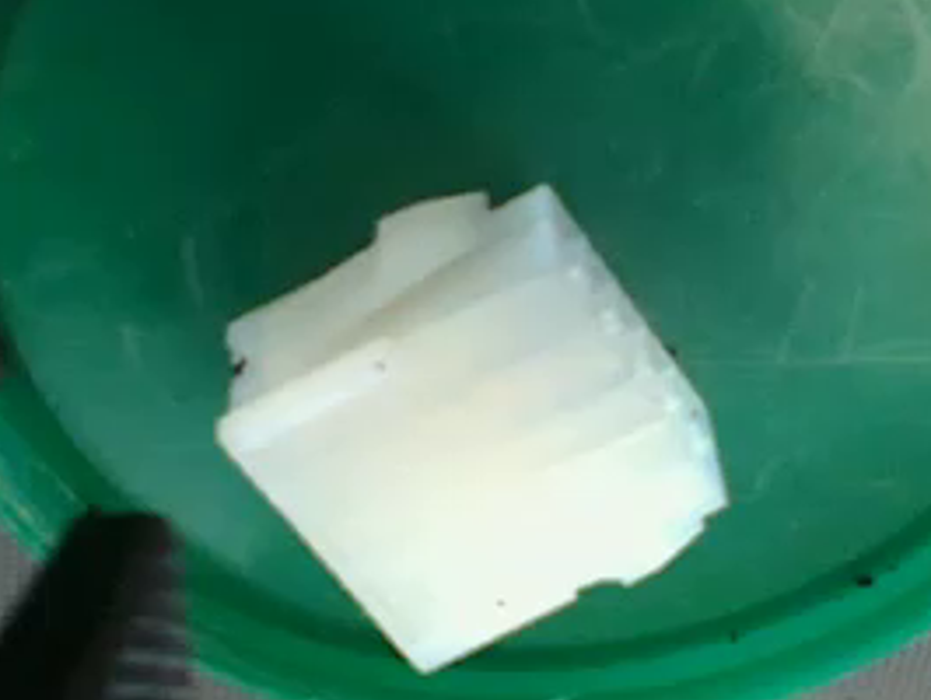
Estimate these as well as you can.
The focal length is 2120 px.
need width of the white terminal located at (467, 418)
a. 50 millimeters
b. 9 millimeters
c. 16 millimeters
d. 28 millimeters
d.

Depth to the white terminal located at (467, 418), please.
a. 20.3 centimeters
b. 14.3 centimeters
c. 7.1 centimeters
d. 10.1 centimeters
b.

